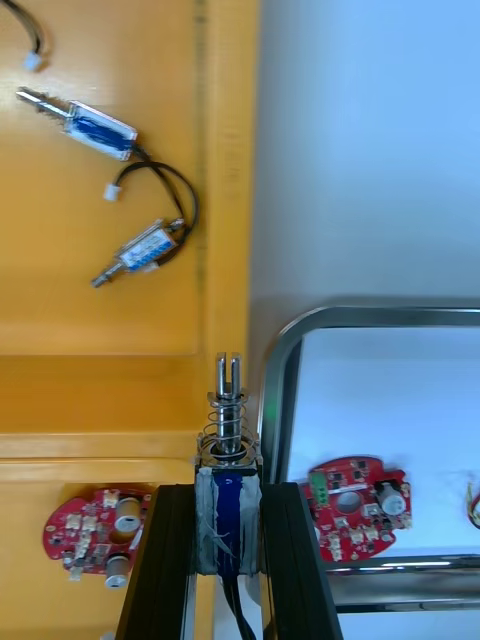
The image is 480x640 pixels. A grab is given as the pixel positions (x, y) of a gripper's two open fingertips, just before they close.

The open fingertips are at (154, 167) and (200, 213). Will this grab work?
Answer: No

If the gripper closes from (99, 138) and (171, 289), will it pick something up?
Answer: No

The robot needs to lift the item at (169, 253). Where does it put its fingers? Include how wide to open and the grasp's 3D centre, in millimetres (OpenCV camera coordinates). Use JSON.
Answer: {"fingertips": [[79, 195], [192, 266]], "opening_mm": 68, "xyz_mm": [-49, -41, 208]}

